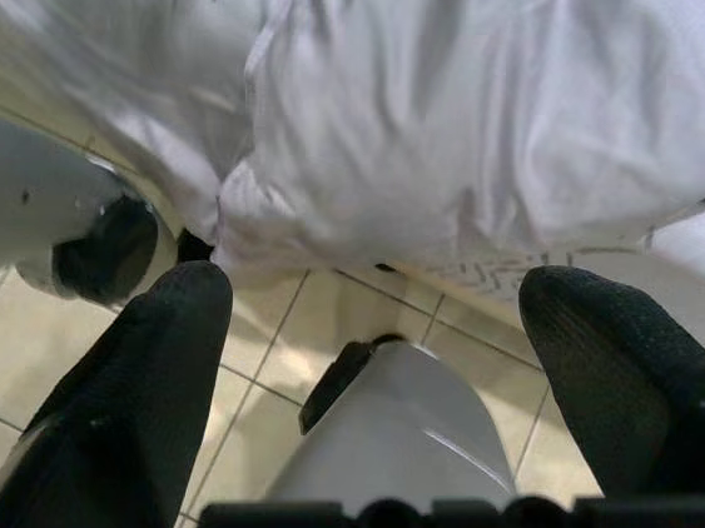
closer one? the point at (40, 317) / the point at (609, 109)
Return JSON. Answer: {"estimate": "point at (609, 109)"}
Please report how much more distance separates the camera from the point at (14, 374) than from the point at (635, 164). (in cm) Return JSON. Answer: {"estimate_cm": 46.1}
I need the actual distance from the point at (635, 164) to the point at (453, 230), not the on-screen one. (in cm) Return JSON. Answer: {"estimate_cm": 10.6}
